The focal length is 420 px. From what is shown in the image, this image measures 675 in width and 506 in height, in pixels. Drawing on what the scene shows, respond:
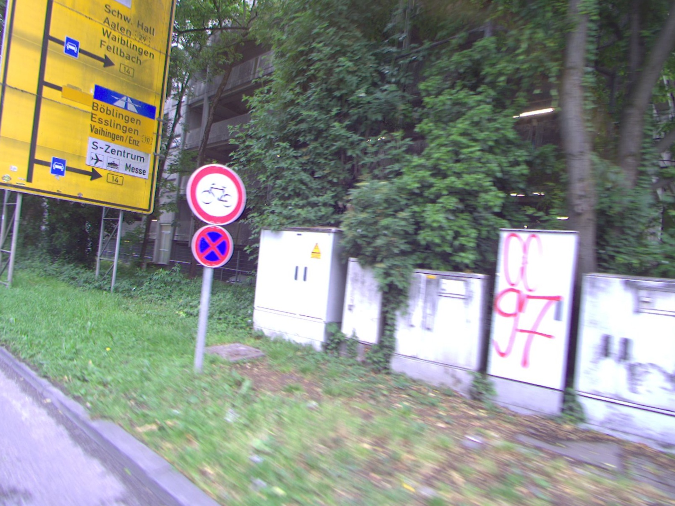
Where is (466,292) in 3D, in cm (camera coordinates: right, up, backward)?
(154, -46, -489)

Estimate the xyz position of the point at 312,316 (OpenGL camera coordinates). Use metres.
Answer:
(-0.37, -0.92, -6.26)

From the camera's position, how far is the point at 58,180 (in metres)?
9.55

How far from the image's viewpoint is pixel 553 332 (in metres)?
4.38

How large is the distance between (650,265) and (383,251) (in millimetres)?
3255

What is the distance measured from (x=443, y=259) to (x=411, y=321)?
86 centimetres

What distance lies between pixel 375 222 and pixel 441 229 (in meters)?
1.15

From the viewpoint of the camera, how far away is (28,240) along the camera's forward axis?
18691 millimetres

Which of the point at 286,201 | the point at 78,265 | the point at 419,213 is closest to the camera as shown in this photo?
the point at 419,213

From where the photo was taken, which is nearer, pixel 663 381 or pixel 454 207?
pixel 663 381

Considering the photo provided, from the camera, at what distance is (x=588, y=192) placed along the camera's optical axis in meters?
4.68

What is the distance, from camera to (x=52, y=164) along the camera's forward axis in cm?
943

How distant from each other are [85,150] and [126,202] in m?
1.39

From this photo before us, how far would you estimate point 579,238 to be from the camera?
4.70 meters

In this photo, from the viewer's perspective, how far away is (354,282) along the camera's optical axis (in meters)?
5.86

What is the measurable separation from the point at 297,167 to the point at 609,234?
15.0ft

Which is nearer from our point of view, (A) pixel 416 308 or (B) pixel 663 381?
(B) pixel 663 381

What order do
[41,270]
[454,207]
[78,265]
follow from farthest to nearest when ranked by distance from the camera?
[78,265] → [41,270] → [454,207]

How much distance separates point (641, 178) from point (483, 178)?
2.03 meters

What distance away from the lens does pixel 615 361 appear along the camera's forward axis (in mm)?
4037

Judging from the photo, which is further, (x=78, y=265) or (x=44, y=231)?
(x=44, y=231)

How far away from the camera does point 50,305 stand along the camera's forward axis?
669cm

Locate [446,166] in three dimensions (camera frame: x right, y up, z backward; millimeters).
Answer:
(1366, 1040, -5154)
